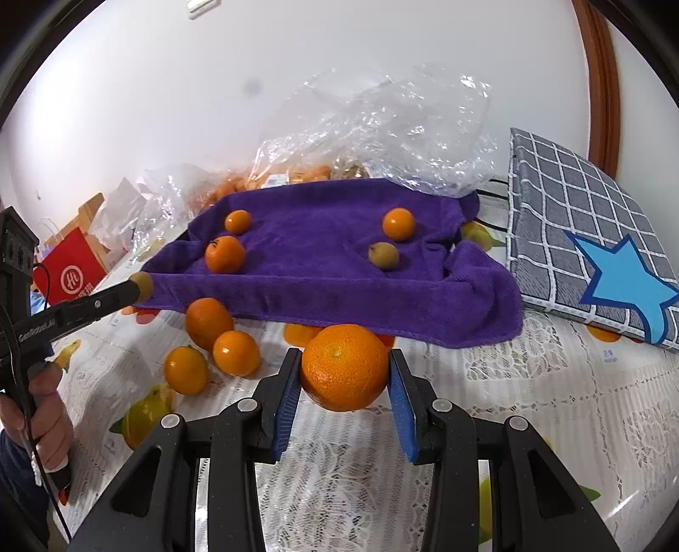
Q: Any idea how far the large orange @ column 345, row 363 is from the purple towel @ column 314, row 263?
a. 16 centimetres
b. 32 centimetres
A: a
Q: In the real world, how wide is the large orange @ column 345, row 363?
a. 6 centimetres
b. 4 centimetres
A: b
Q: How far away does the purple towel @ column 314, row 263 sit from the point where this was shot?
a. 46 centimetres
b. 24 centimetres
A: b
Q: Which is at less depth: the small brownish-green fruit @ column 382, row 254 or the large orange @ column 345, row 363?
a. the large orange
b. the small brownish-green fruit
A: a
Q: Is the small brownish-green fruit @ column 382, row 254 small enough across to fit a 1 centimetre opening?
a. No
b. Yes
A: a
